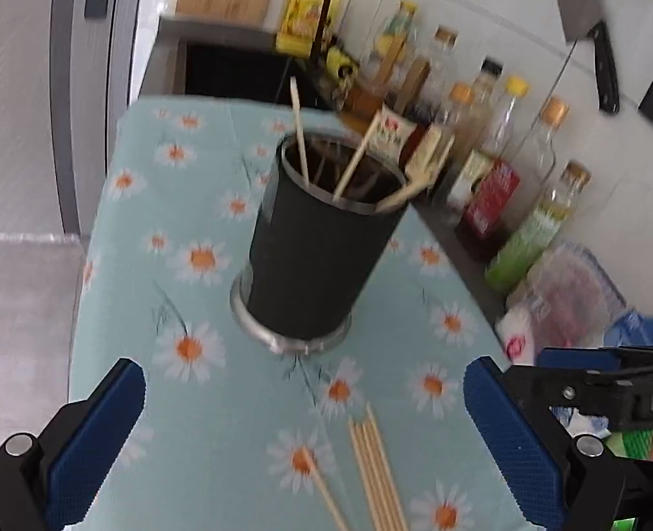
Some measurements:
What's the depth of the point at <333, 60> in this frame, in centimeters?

Roughly 92.5 centimeters

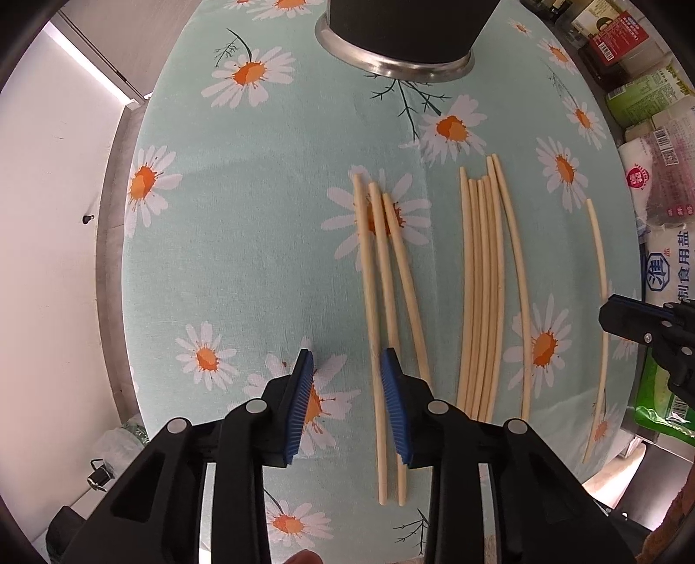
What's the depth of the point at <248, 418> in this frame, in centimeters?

Roughly 6.8 centimeters

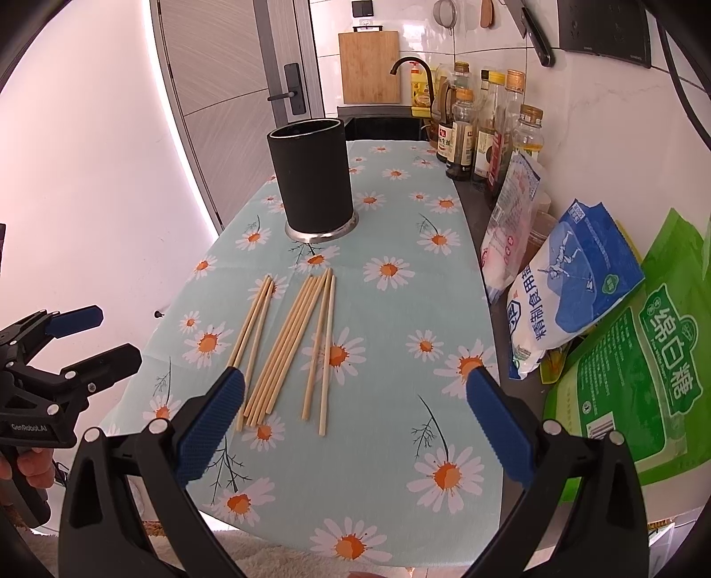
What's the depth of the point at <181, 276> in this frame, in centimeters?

Roughly 151.7 centimeters

